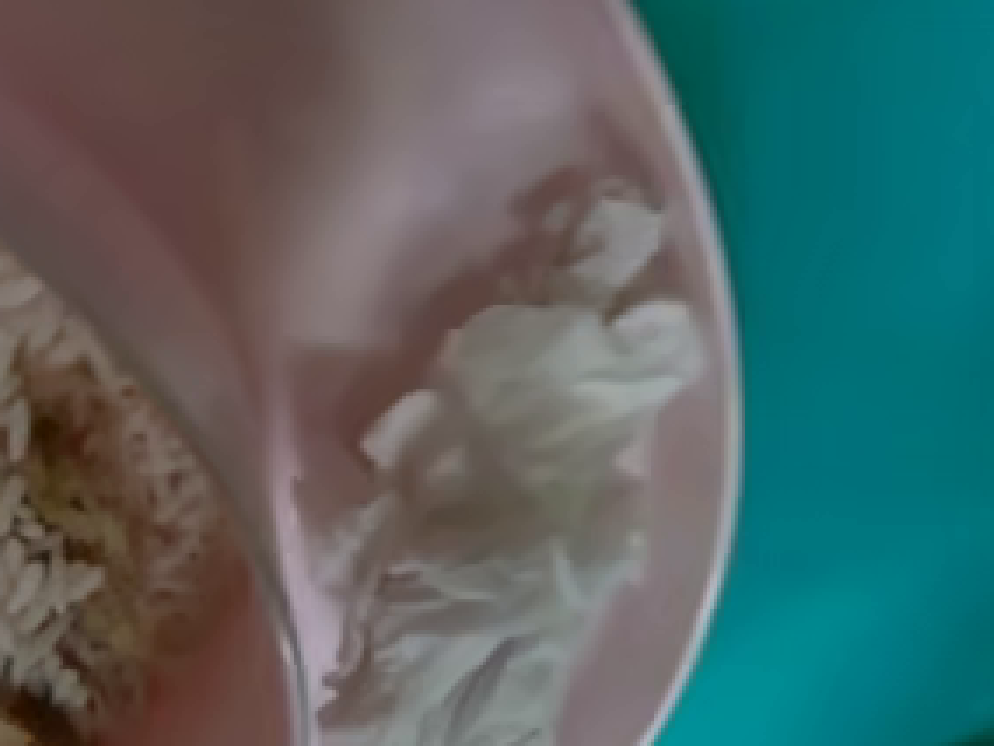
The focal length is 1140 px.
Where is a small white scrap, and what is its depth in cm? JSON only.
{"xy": [512, 565], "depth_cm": 12.2}
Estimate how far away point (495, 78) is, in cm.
10.9
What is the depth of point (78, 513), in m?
0.121
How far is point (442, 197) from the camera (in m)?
0.117
